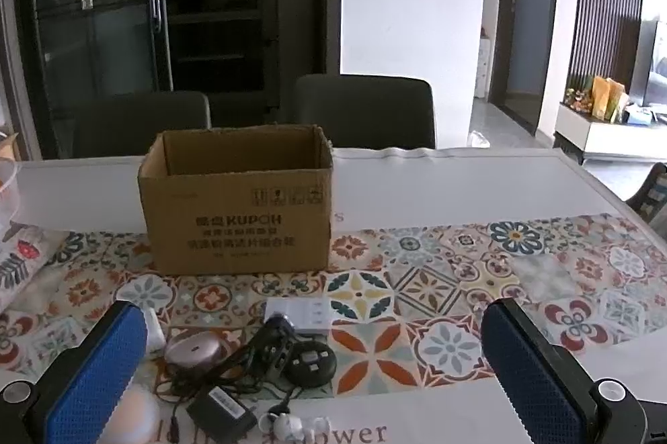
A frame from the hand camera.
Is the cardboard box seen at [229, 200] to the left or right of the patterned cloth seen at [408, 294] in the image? left
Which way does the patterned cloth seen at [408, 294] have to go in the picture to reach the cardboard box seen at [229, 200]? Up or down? up
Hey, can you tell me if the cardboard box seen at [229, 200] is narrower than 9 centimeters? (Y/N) N
